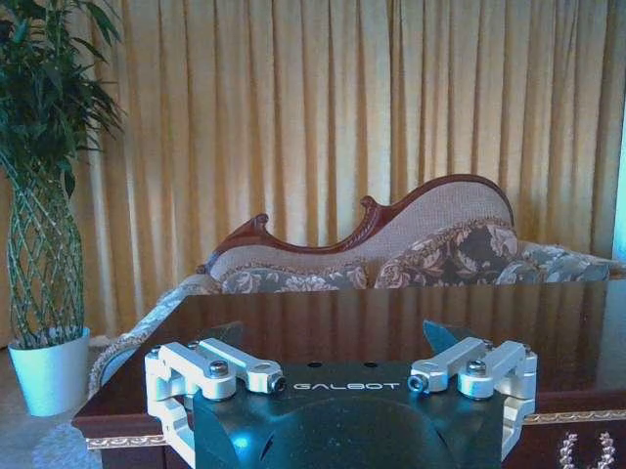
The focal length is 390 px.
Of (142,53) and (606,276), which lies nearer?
(606,276)

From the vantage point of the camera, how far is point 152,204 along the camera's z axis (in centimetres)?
244.5

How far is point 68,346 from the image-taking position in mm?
1814

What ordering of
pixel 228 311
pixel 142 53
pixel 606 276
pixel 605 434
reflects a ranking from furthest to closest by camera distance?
pixel 142 53 → pixel 606 276 → pixel 228 311 → pixel 605 434

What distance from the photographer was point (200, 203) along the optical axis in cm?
247.7

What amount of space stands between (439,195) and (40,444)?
2.161 meters

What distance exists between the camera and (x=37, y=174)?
173.6 cm

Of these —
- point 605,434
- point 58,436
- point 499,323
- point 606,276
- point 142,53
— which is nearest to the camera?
point 605,434

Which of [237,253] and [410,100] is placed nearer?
[237,253]

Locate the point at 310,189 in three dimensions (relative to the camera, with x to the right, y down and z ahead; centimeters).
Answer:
(-2.9, -32.5, 252.7)

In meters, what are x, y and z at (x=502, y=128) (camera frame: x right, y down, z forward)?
(1.272, -0.750, 2.606)

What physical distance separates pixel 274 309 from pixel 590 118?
9.431 ft

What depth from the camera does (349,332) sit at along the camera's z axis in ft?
2.088

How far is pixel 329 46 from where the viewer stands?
242.5 centimetres

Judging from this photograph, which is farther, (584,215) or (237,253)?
(584,215)

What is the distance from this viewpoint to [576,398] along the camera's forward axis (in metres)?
0.452

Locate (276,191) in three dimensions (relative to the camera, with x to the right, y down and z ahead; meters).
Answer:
(-0.251, -0.304, 2.508)

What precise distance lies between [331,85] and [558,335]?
2.187 metres

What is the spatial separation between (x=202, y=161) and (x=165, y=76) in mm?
555

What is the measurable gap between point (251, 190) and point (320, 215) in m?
0.474

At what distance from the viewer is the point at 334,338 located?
0.616 metres

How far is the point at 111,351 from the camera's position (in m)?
1.129

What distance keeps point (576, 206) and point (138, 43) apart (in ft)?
10.146
